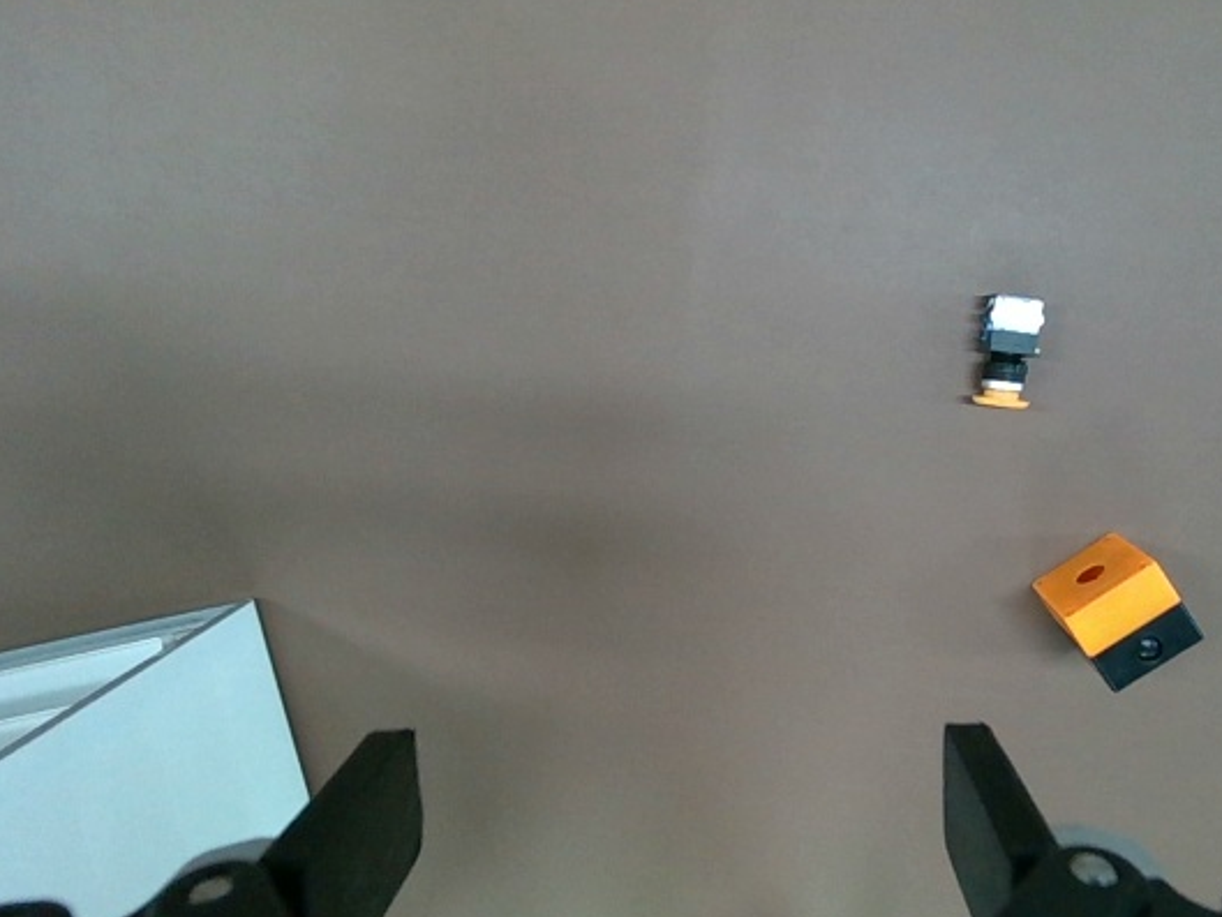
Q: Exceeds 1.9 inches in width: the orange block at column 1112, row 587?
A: yes
